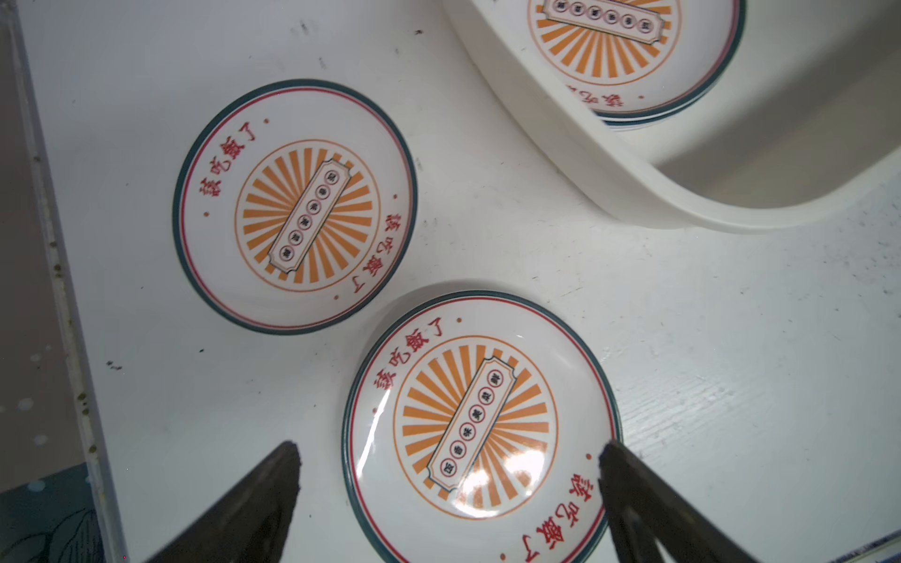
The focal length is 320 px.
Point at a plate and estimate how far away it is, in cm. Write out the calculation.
Pixel: (483, 419)
Endpoints: (343, 425), (619, 426)
Apparent span = √((619 − 343)² + (426 − 425)²) = 276 px
Real span ≈ 18.0 cm
Depth = focal length × real span ÷ apparent span = 320 × 18.0 ÷ 276 = 20.9 cm
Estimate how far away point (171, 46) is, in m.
0.272
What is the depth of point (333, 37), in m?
0.267
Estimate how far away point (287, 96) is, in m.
0.249
